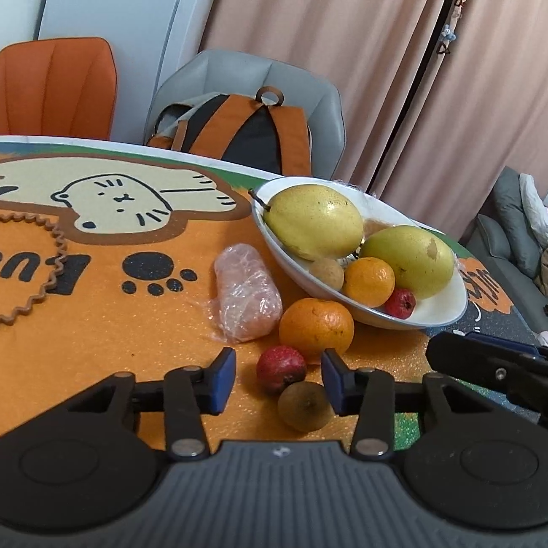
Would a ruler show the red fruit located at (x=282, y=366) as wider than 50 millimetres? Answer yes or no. No
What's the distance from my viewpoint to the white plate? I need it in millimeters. 233 millimetres
